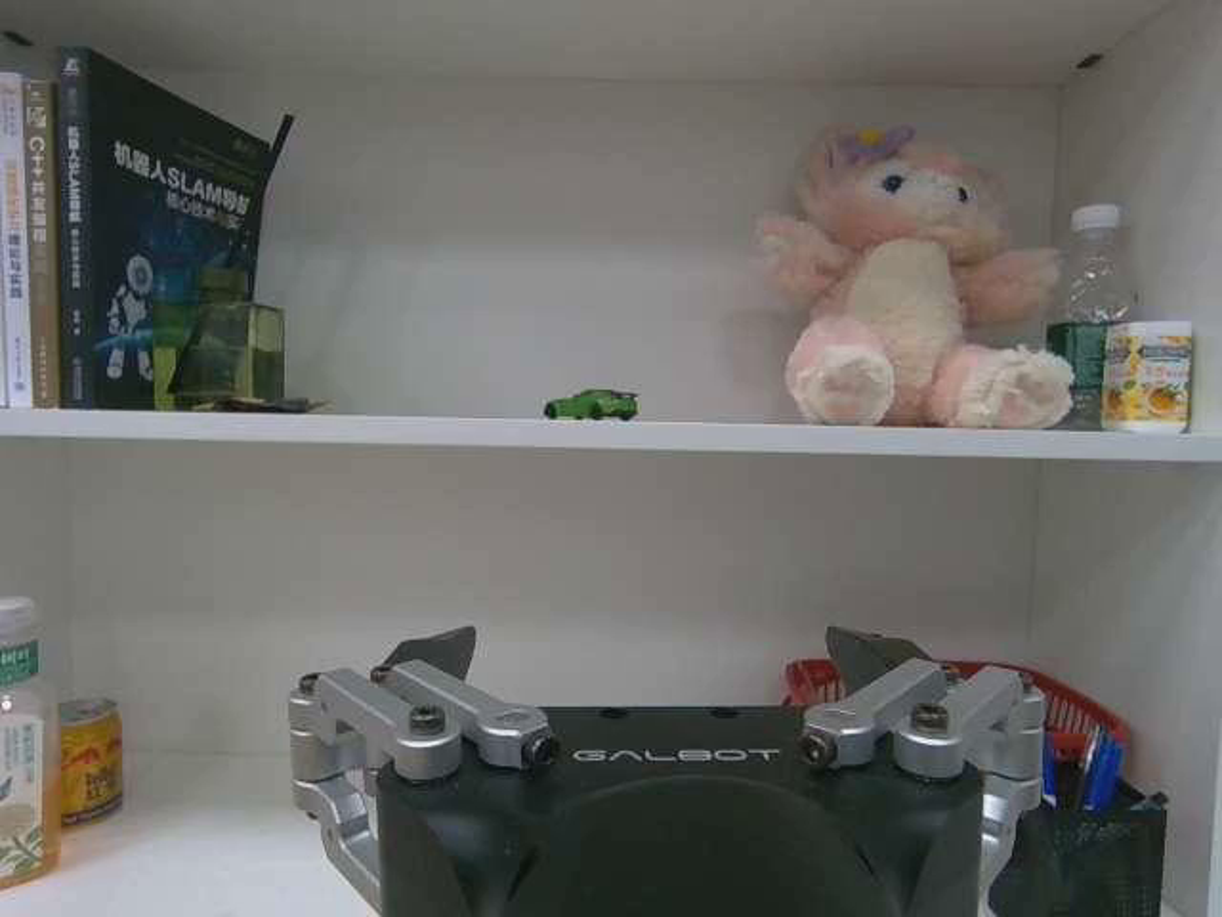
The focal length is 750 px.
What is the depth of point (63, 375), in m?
0.551
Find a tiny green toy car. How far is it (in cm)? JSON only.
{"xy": [596, 402], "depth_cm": 58.6}
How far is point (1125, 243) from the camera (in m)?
0.615
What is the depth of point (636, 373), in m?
0.735
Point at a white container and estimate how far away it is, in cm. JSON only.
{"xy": [1148, 371], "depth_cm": 53.7}
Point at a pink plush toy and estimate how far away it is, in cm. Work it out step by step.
Pixel: (898, 262)
Endpoints: (778, 277), (1056, 277)
Apparent size = 1056 − 778 = 278 px
Real size ≈ 22.1 cm
Depth = focal length × real size ÷ apparent size = 750 × 22.1 ÷ 278 = 59.6 cm
